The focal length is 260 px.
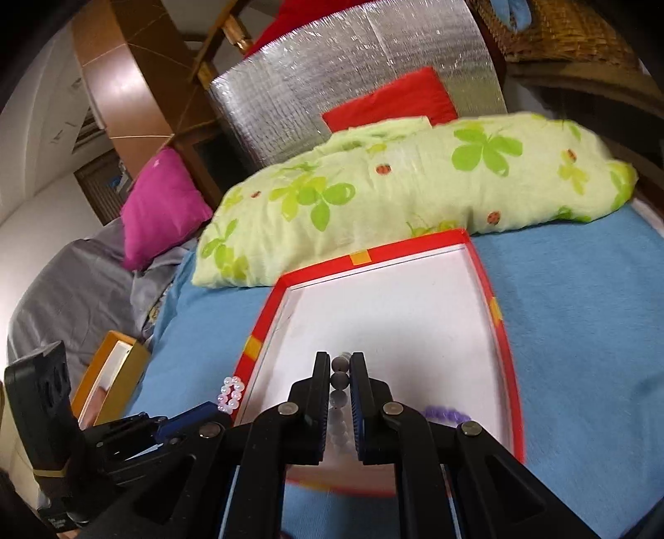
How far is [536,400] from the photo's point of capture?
13.7cm

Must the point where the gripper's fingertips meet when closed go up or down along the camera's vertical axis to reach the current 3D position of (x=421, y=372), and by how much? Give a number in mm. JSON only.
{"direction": "down", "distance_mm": 32}

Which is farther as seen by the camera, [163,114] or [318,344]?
[163,114]

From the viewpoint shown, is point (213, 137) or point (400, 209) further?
point (213, 137)

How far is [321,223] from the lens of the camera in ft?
1.102

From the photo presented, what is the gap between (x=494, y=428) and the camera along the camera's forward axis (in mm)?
139

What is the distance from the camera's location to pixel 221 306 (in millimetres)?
464

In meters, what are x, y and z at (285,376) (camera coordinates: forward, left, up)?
(0.264, 0.056, -0.092)

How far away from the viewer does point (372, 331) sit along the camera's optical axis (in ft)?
0.844

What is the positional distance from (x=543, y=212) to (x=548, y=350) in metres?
0.180

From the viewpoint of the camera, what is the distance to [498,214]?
246 millimetres

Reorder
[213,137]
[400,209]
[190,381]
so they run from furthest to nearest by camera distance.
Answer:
[213,137] > [190,381] > [400,209]

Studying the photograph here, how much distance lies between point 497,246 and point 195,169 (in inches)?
36.53

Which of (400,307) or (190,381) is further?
(190,381)

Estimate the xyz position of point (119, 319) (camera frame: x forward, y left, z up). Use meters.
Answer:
(0.568, 0.663, -0.084)

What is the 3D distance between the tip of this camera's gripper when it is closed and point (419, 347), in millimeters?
117

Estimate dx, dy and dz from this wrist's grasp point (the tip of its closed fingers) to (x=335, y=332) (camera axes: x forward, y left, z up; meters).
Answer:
(0.152, 0.003, -0.008)

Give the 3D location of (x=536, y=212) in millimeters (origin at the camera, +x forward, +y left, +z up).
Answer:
(230, -245, 98)

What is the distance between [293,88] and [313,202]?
2.279 feet

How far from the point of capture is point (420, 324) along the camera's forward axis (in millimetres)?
237

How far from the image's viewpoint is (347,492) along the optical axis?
0.132 meters

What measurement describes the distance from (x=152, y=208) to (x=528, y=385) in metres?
0.963

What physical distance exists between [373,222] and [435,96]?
607 millimetres

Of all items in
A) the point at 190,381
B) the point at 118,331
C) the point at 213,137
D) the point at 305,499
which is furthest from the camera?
the point at 213,137

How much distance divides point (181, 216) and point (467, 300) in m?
0.786

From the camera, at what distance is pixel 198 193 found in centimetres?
69.5

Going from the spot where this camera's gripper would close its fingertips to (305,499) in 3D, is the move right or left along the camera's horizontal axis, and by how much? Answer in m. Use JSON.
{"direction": "left", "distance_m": 0.027}
